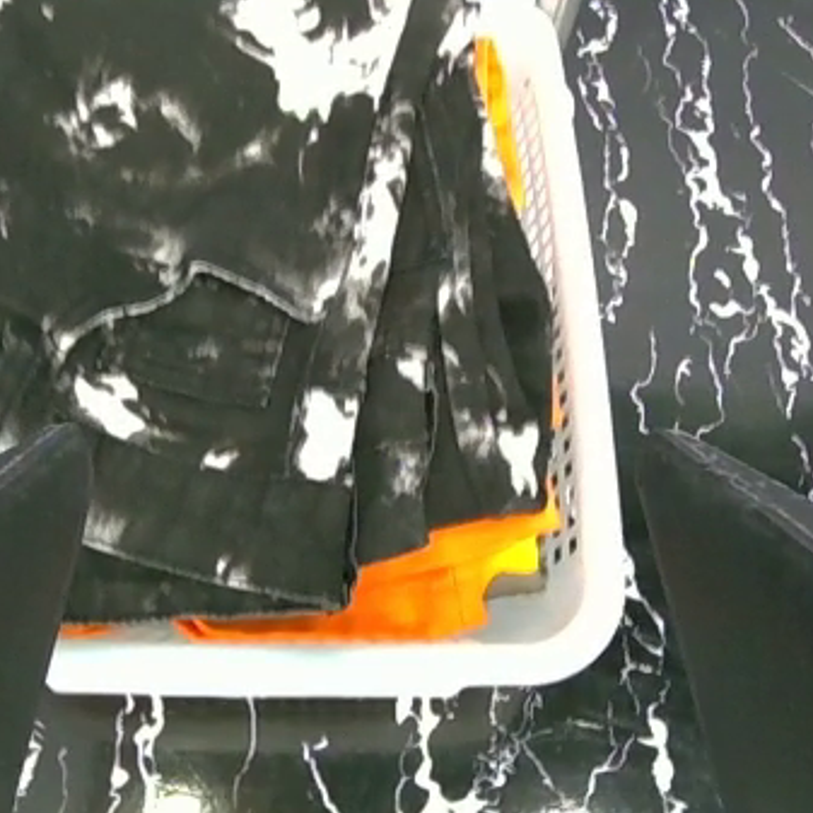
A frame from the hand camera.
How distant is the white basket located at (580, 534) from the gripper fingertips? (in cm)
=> 23.0 centimetres
